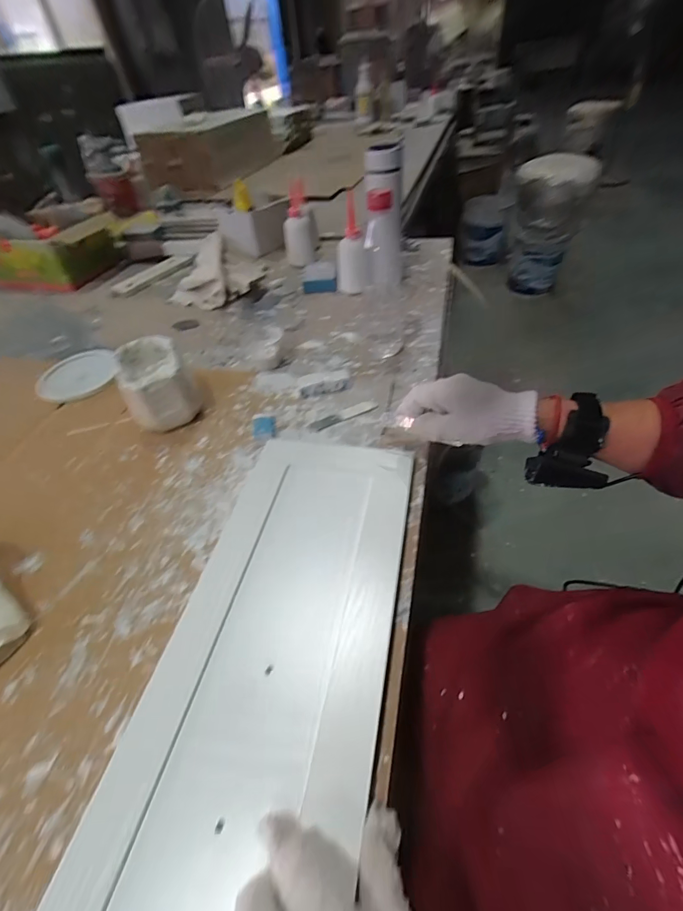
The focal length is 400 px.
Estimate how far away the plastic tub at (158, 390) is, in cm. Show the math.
Edge pixels: (135, 339), (176, 429)
True size across the view ~ 13.2 cm
Apparent size = sqrt((176 - 135)**2 + (429 - 339)**2) = 99 px
Distance from the camera = focal length * true size / apparent size = 400 * 13.2 / 99 = 53.3 cm
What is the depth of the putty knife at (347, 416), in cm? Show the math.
Edge pixels: (309, 429), (376, 403)
True size across the view ~ 9.5 cm
Apparent size = sqrt((376 - 309)**2 + (429 - 403)**2) = 72 px
Distance from the camera = focal length * true size / apparent size = 400 * 9.5 / 72 = 52.8 cm
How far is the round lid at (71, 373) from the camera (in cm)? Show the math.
Edge pixels: (36, 394), (115, 360)
True size across the view ~ 13.9 cm
Apparent size = sqrt((115 - 36)**2 + (394 - 360)**2) = 86 px
Distance from the camera = focal length * true size / apparent size = 400 * 13.9 / 86 = 64.7 cm
